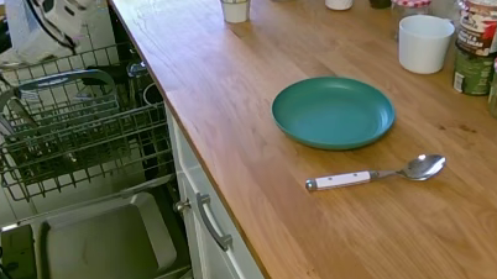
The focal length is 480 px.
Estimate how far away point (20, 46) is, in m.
0.790
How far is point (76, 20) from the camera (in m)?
0.842
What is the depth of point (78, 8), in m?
0.849
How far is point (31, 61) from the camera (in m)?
0.810
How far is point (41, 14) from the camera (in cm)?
80.4
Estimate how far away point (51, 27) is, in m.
0.806
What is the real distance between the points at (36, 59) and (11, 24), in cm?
8.9
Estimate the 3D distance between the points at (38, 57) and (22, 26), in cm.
6.3
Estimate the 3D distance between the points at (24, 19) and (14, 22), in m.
0.021
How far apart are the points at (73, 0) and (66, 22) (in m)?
0.047
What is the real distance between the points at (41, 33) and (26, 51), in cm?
3.8
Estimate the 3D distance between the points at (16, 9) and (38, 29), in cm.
11.3
